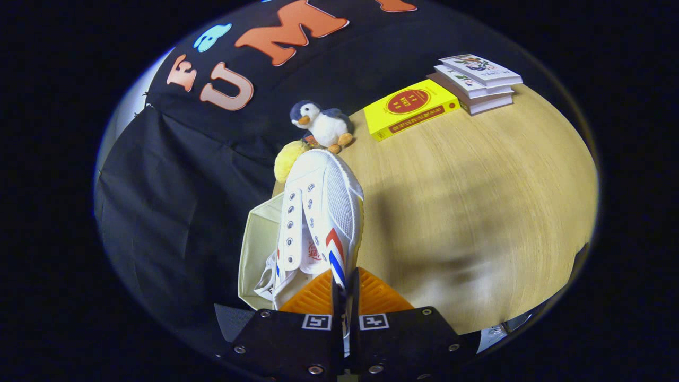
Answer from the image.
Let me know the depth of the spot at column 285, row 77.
The camera is 50.1 cm from the spot at column 285, row 77.

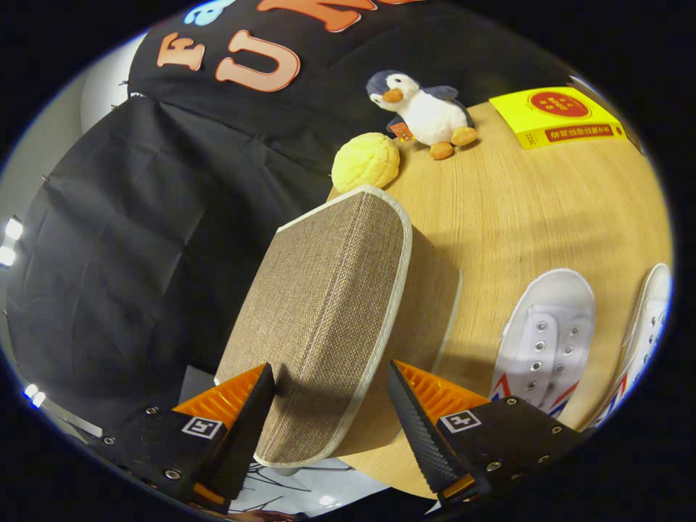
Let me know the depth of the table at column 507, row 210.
The camera is 25.4 cm from the table at column 507, row 210.

